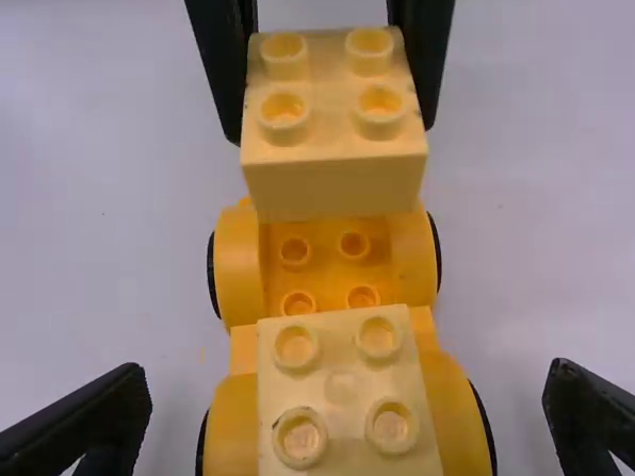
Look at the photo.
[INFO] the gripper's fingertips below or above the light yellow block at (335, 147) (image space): Below
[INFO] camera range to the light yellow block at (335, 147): 69 mm
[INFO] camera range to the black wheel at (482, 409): 89 mm
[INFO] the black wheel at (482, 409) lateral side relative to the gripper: Right
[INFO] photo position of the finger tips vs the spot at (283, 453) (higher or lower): Higher
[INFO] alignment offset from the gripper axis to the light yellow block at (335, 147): Left: 2 mm and up: 55 mm
